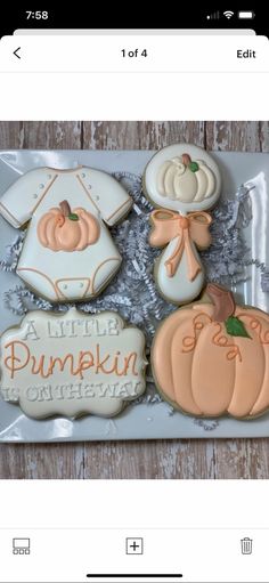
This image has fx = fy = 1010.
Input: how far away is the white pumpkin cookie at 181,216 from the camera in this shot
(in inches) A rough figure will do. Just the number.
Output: 28
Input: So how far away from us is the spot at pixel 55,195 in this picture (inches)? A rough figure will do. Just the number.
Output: 28
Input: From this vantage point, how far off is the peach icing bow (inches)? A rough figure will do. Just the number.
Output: 28
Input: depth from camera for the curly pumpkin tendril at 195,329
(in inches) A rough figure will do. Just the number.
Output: 27
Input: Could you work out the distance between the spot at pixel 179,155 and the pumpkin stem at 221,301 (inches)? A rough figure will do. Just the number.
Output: 4
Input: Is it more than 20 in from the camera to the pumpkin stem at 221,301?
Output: yes
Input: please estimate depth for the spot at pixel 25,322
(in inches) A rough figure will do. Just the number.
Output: 27
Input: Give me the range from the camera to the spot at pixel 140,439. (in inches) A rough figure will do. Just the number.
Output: 28
